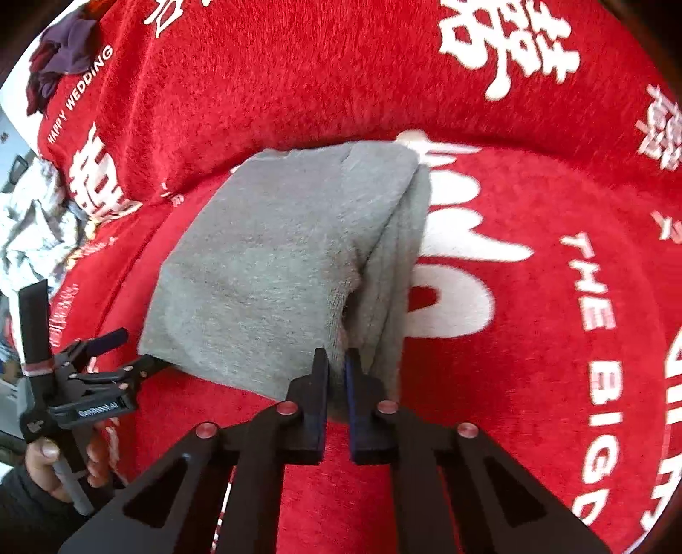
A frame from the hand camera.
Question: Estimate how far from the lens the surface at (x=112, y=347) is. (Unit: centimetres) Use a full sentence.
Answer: The surface at (x=112, y=347) appears at a camera distance of 20.8 centimetres.

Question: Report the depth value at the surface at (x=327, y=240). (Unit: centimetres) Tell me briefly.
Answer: The scene depth at the surface at (x=327, y=240) is 15.6 centimetres.

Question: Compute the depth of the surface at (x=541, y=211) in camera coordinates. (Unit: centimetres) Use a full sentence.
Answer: The range from the camera to the surface at (x=541, y=211) is 18.5 centimetres.

